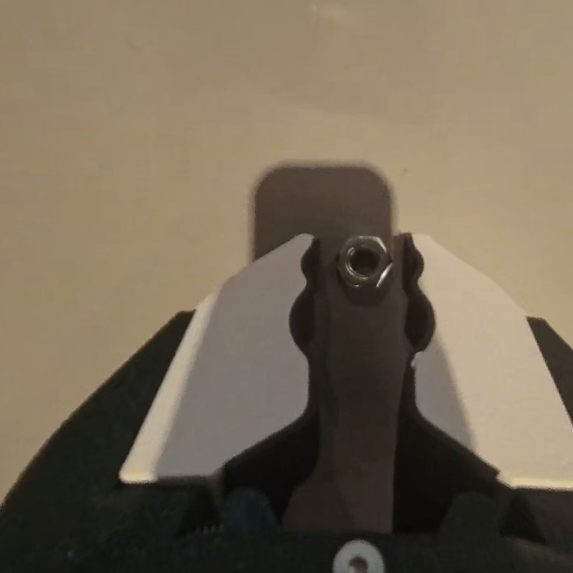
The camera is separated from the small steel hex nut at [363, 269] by 14.0 cm.
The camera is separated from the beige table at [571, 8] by 13.4 cm.
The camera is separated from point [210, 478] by 6.6 cm.
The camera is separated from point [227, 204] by 15.6 cm.
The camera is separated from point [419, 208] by 14.1 cm.
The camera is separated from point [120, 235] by 16.3 cm.
